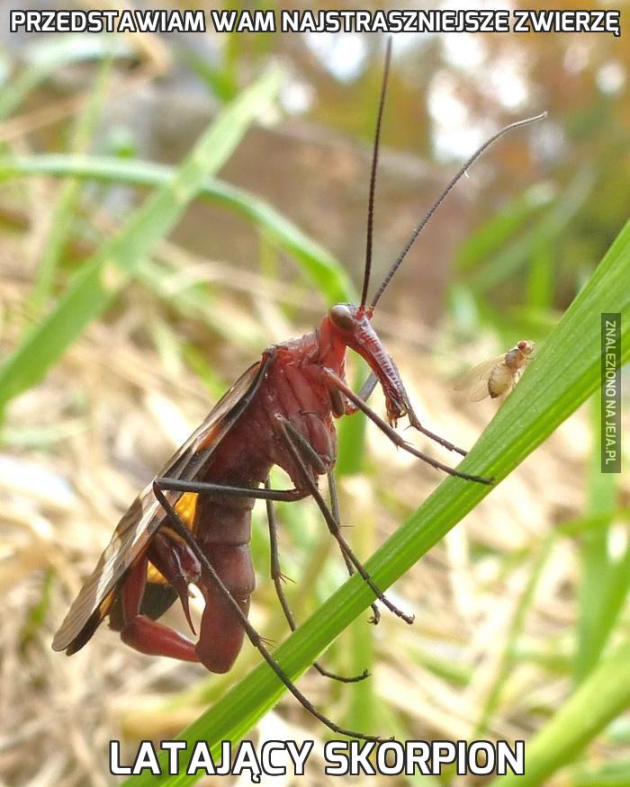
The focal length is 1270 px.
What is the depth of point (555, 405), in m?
0.034
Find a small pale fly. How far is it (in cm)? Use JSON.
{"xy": [497, 373], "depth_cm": 4.2}
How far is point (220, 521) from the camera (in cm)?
4.7
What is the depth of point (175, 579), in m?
0.046
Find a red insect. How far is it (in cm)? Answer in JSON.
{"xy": [236, 475], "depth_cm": 4.7}
